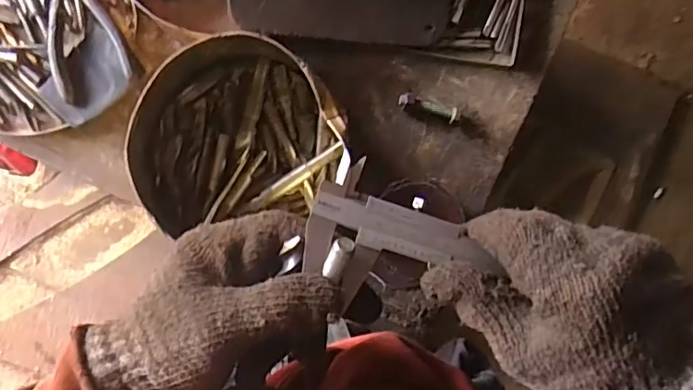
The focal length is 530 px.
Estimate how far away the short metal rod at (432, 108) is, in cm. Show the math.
Edge pixels: (398, 98), (459, 117)
Real size ≈ 6.5 cm
Apparent size = √((459 − 398)² + (117 − 98)²) = 64 px
Distance from the camera = focal length × real size / apparent size = 530 × 6.5 / 64 = 53.8 cm
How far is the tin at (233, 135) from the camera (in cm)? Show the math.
Edge pixels: (125, 146), (342, 146)
Real size ≈ 19.9 cm
Apparent size = 342 − 125 = 217 px
Distance from the camera = focal length × real size / apparent size = 530 × 19.9 / 217 = 48.6 cm
